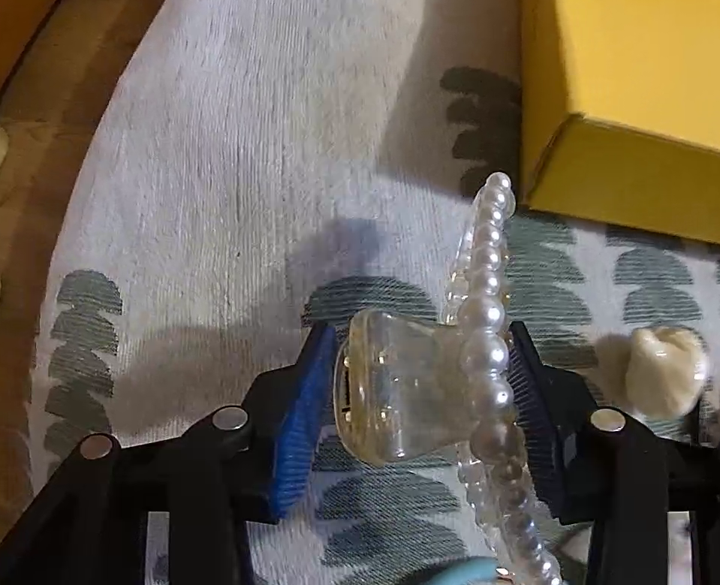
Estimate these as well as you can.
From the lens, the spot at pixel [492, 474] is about ninety-three millimetres away.
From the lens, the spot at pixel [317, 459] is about one hundred forty-three millimetres away.
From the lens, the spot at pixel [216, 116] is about one hundred eighty-four millimetres away.
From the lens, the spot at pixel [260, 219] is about one hundred sixty-eight millimetres away.
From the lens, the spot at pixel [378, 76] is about one hundred eighty-two millimetres away.
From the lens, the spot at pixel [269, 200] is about one hundred seventy millimetres away.
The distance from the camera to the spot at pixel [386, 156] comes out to one hundred seventy-two millimetres.
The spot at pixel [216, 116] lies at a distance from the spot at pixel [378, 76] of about seventy-two millimetres.
